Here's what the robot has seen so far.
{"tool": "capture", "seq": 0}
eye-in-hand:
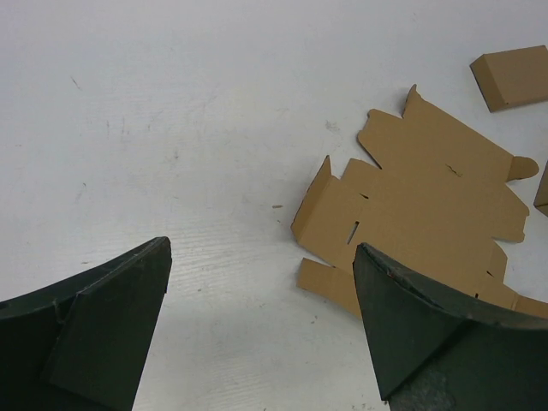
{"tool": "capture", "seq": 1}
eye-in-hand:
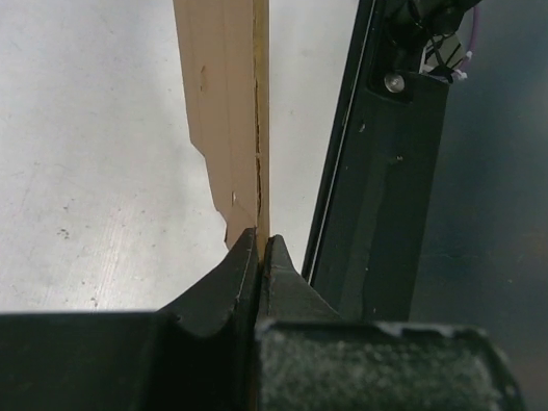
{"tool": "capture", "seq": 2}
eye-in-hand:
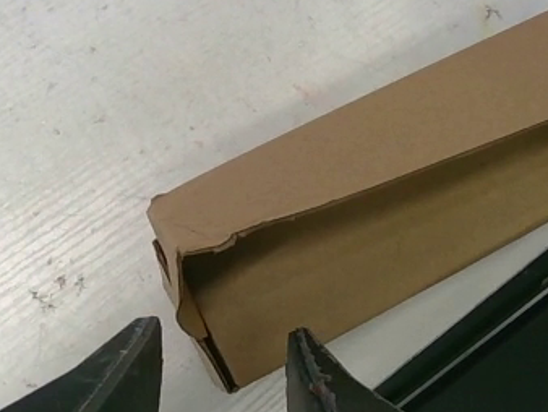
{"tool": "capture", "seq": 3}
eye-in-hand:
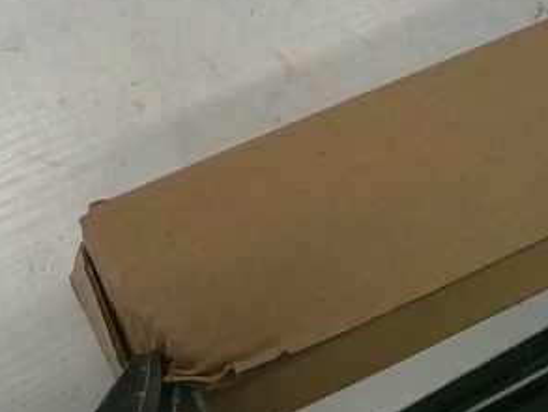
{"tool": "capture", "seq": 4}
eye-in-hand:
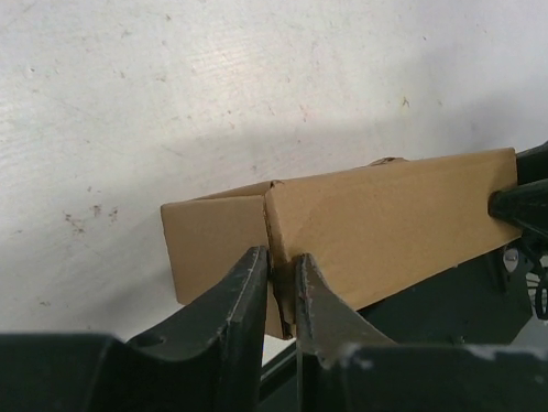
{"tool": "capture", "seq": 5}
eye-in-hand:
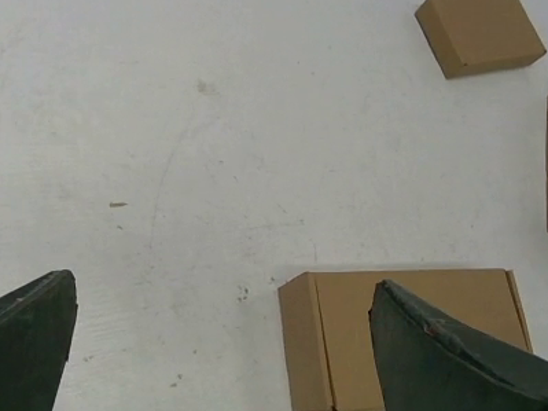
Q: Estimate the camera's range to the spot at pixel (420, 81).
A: around 558 mm
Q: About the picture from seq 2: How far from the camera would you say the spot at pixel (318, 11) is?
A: around 305 mm
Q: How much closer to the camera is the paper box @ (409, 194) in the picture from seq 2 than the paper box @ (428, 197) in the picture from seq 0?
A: 236 mm
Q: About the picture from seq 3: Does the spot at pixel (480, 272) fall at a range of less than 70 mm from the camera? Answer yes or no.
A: no
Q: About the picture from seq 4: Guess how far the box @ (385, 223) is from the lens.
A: around 176 mm
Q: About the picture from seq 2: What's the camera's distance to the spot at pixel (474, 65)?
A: around 218 mm
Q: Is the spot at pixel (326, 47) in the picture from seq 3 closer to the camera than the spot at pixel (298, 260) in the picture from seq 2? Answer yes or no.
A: no
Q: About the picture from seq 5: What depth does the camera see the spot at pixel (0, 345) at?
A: around 100 mm
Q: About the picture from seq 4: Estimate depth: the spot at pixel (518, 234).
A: around 245 mm
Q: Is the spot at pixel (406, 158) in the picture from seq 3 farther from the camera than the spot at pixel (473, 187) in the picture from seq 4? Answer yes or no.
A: no
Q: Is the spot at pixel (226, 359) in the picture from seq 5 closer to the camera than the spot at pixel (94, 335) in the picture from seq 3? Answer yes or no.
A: no
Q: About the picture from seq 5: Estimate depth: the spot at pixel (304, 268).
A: around 426 mm
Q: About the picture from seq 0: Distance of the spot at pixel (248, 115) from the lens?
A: around 403 mm
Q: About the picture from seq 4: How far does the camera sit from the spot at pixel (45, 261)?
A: around 187 mm
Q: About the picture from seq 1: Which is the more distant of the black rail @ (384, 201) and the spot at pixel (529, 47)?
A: the spot at pixel (529, 47)
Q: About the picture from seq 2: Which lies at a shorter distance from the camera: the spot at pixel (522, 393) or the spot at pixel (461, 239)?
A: the spot at pixel (461, 239)
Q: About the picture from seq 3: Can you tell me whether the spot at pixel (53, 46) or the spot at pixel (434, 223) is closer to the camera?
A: the spot at pixel (434, 223)
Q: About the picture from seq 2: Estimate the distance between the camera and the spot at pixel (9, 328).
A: around 256 mm
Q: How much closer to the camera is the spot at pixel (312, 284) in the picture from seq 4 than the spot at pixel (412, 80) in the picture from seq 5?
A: 447 mm
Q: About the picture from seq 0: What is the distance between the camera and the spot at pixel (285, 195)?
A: around 390 mm
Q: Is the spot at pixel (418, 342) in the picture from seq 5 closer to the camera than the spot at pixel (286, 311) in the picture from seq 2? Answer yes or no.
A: yes
